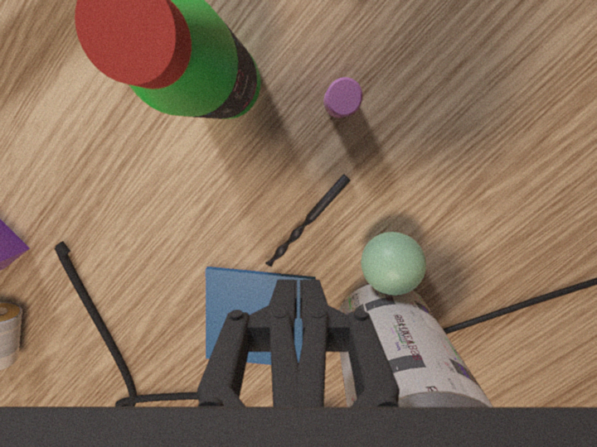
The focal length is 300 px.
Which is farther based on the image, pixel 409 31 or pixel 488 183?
pixel 488 183

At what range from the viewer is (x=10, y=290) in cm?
25.2

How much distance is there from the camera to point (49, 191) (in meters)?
0.22

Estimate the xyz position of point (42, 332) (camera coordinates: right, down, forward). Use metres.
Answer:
(-0.221, 0.094, 0.264)

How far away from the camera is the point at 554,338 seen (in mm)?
249

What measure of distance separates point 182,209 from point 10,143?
0.13 metres

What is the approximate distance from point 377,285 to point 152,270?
0.17 meters

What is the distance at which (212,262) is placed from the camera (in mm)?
238

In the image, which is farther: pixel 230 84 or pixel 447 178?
pixel 447 178

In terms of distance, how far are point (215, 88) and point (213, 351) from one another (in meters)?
0.10

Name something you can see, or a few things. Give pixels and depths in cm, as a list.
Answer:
- cylinder (343, 98): 17.0 cm
- ball (393, 263): 18.9 cm
- bottle (170, 55): 9.2 cm
- can (414, 352): 16.1 cm

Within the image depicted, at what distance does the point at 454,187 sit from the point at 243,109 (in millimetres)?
152

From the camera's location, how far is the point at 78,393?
11.18 inches

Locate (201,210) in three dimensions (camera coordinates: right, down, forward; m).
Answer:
(-0.072, -0.009, 0.225)

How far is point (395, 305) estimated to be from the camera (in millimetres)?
202

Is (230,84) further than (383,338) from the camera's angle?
No

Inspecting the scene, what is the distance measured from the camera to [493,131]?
0.661ft

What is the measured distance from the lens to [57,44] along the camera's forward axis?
194 mm
